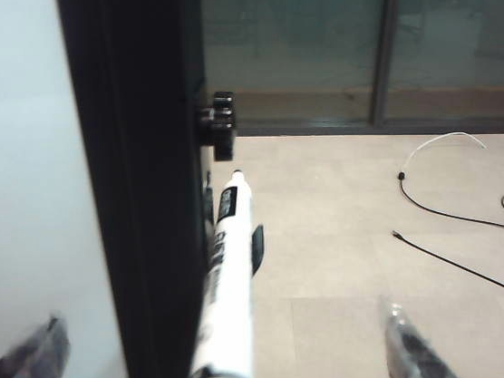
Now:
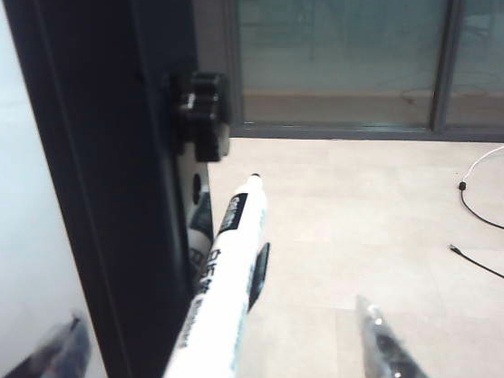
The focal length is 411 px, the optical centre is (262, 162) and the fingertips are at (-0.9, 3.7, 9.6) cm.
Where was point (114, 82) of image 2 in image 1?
[161, 103]
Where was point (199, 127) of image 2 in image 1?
[221, 135]
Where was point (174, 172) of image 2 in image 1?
[198, 169]
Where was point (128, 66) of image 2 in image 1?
[173, 91]
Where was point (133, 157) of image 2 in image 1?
[171, 158]
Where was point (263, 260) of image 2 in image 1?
[259, 238]
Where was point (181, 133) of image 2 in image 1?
[202, 139]
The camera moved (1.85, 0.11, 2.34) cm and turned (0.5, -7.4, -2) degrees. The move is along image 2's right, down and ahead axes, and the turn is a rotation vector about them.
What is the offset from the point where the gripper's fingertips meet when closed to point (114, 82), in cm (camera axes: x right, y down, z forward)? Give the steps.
Same point in image 1: (161, 103)
Lens distortion: small
With the camera's turn undone = (161, 103) rotated by (-0.5, 7.4, 2) degrees = (218, 105)
Shift in x = 218 - 114 = 104 px
Pixels from centre = 218 - 262 = -44 px
Depth = (focal length * move right - pixels from centre * move ahead) / shift = (411 * 1.85 - (-44) * 2.34) / 104 = (760.35 - (-102.96)) / 104 = 863.31 / 104 = 8.3 cm
Right of the camera = (x - centre x) * depth / focal length = (114 - 262) * 8.3 / 411 = -3.0 cm
Down from the camera = (y - centre y) * depth / focal length = (82 - 162) * 8.3 / 411 = -1.6 cm
Offset = (right, down, depth) - fingertips = (-3.0, -1.6, 8.3) - (-0.9, 3.7, 9.6) = (-2.1, -5.3, -1.3) cm
Between the fingers? no
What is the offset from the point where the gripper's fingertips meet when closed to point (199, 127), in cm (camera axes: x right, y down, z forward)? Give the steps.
Same point in image 1: (221, 135)
Lens distortion: small
With the camera's turn undone = (221, 135) rotated by (-0.5, 7.4, 2) degrees = (275, 138)
Shift in x = 275 - 199 = 76 px
Pixels from centre = 275 - 262 = 13 px
Depth = (focal length * move right - pixels from centre * move ahead) / shift = (411 * 1.85 - 13 * 2.34) / 76 = (760.35 - 30.42) / 76 = 729.93 / 76 = 9.6 cm
Right of the camera = (x - centre x) * depth / focal length = (199 - 262) * 9.6 / 411 = -1.5 cm
Down from the camera = (y - centre y) * depth / focal length = (127 - 162) * 9.6 / 411 = -0.8 cm
Offset = (right, down, depth) - fingertips = (-1.5, -0.8, 9.6) - (-0.9, 3.7, 9.6) = (-0.6, -4.5, 0.0) cm
Between the fingers? no
